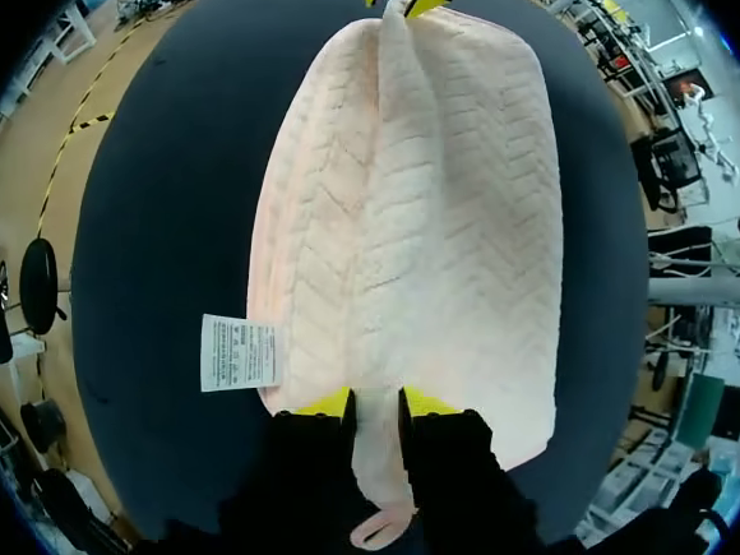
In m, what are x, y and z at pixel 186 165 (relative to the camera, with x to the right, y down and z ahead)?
(-0.116, -0.072, 0.132)

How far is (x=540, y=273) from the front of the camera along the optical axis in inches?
6.40

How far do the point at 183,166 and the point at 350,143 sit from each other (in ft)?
0.35

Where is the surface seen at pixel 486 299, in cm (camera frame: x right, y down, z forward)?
(7.1, 1.3, 15.4)

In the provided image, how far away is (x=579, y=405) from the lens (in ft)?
0.67

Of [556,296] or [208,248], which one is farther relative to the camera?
[556,296]

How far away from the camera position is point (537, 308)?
0.16m

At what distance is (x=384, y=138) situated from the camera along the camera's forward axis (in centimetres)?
13.7

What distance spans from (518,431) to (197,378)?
22.0cm

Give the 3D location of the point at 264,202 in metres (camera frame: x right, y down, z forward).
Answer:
(-0.058, -0.042, 0.137)

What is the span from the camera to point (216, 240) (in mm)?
136

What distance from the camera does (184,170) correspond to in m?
0.13

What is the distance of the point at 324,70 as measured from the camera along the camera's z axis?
14.2 centimetres

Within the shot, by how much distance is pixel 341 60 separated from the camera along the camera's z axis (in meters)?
0.14

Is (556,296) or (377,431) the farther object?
(556,296)

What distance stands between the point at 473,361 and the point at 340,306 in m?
0.09

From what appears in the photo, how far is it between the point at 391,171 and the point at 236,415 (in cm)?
16.6

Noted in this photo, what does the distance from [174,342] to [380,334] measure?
12.3 centimetres

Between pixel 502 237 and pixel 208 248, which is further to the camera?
pixel 502 237

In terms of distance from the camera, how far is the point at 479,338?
15.3cm

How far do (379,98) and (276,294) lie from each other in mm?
129
